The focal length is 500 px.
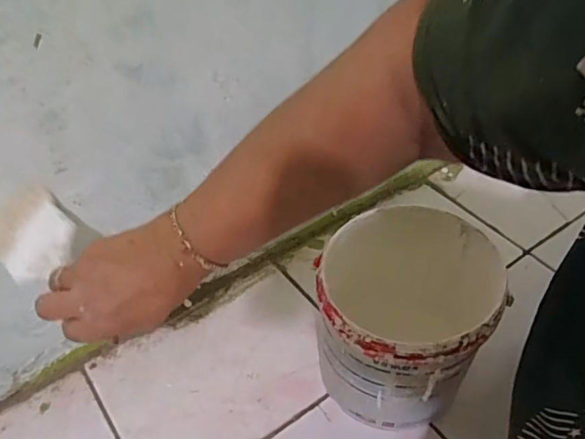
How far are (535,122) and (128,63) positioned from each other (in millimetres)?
358

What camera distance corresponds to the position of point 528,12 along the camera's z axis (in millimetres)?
225

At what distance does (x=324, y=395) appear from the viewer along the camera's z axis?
588mm

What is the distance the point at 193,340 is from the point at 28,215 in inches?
10.55

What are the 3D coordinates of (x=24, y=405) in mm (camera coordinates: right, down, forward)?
(-337, 235, 600)

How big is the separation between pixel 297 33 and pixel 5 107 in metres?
0.294

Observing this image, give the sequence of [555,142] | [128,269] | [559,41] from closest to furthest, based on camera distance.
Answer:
[559,41]
[555,142]
[128,269]

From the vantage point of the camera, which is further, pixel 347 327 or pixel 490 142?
pixel 347 327

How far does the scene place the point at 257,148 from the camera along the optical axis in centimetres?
34.8

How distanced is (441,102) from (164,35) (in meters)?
0.295

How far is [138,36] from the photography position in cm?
46.0

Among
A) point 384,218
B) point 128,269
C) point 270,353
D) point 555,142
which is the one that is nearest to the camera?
point 555,142

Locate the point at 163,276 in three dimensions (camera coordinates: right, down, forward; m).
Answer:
(-0.099, 0.045, 0.377)

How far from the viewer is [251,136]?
0.361 metres

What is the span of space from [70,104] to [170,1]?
0.125m

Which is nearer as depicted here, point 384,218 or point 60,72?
point 60,72

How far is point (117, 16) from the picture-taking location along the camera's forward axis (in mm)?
441

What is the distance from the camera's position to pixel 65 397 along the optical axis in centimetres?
60.6

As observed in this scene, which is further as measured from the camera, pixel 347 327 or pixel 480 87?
pixel 347 327

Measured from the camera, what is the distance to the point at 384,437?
21.58 inches

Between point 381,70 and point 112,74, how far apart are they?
27.8 centimetres

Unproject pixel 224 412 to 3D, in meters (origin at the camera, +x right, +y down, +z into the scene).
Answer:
(-0.082, 0.233, 0.579)

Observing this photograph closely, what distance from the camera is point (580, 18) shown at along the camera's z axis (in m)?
0.211
